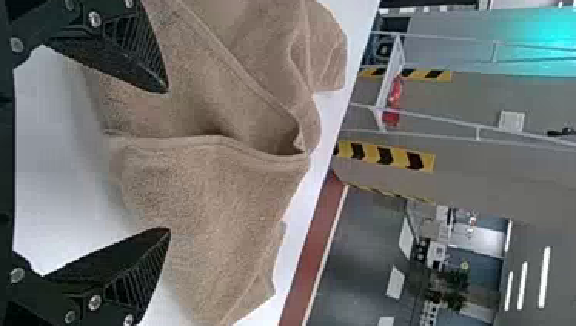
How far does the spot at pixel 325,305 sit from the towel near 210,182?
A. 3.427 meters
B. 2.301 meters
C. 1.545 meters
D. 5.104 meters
A
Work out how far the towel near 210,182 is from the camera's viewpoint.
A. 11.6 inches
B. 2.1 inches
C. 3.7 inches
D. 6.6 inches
A
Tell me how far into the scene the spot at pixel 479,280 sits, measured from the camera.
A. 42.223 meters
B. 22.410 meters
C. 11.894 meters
C
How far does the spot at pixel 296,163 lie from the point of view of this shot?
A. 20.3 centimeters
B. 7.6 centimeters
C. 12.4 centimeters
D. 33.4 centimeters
D
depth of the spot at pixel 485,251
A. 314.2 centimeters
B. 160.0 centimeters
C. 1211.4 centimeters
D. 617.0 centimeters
C
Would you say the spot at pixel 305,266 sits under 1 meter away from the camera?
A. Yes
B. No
B
